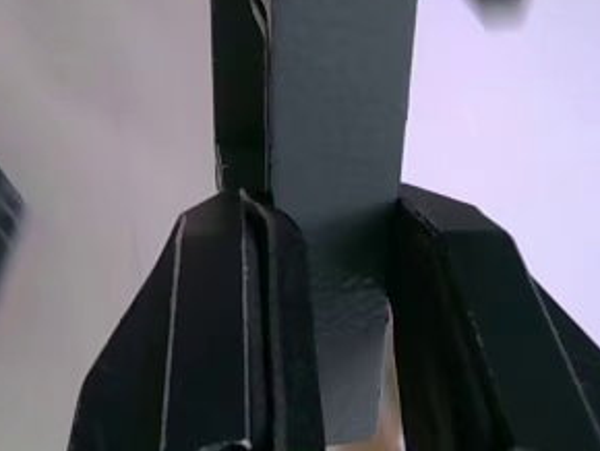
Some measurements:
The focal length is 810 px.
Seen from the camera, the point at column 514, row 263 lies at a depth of 80 millimeters.
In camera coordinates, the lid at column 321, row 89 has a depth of 85 millimeters.
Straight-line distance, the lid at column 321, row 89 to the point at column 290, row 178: 10 millimeters.
